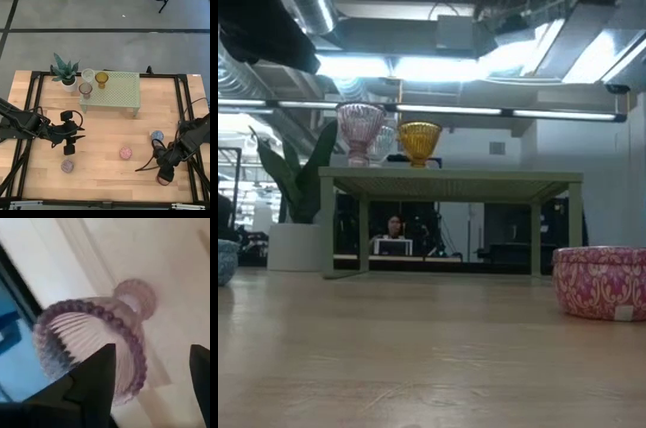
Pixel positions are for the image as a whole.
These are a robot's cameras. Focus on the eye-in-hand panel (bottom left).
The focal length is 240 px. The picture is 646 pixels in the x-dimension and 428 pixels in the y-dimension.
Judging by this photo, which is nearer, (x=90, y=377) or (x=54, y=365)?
(x=90, y=377)

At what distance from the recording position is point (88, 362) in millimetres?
86

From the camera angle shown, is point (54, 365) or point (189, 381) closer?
point (54, 365)

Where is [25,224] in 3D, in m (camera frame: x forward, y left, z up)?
(0.218, 0.070, 0.088)

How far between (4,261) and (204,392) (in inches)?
8.88

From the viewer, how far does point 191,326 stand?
19.4cm

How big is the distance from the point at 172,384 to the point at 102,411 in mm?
166

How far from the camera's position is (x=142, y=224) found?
0.570 feet

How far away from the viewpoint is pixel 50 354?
145 mm

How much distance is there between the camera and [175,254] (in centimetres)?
17.3

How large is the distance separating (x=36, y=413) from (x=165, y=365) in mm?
197

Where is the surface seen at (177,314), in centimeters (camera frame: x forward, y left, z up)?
(19.4, -6.1, 0.7)

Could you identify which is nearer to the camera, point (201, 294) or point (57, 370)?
point (57, 370)

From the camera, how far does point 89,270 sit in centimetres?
21.1

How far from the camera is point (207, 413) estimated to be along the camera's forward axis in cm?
8.4

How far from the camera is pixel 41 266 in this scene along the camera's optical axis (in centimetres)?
23.2

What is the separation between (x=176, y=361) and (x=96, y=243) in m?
0.125

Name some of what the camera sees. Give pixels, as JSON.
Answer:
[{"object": "pink ribbed goblet holder", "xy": [91, 341]}]
